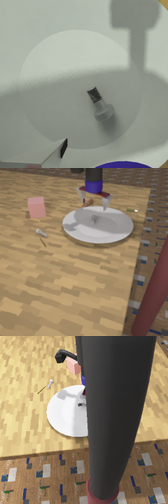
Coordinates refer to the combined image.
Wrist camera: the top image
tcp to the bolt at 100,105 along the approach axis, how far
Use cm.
2.9 cm
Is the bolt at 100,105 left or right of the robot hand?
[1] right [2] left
2
